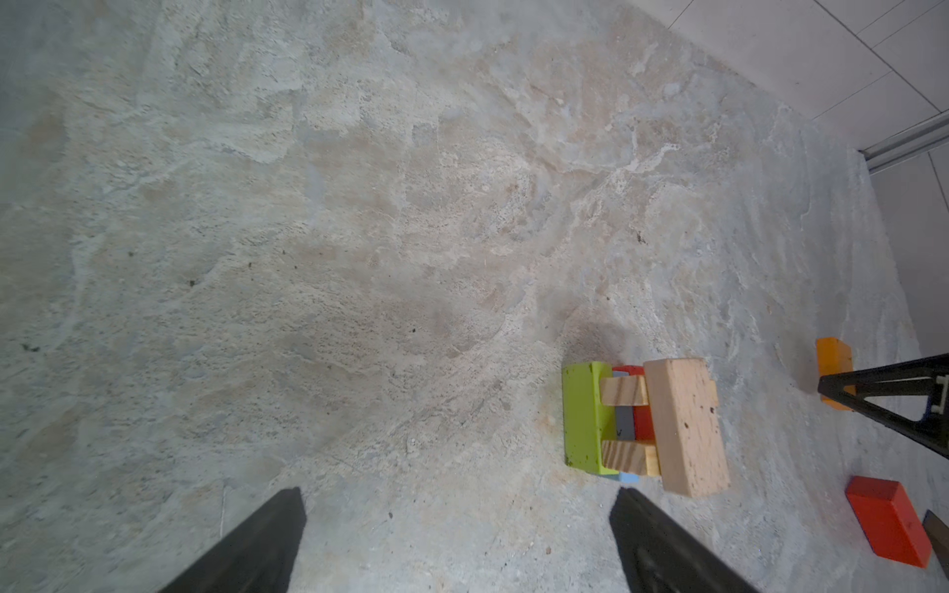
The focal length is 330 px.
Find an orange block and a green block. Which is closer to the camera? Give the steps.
Orange block: at (835, 357), depth ~ 30.9 cm
Green block: at (588, 416), depth ~ 20.0 cm
Compare the depths: 20.0 < 30.9
Closer: green block
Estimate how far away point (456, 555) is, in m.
0.178
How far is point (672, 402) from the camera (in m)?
0.159
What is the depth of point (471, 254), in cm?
22.2
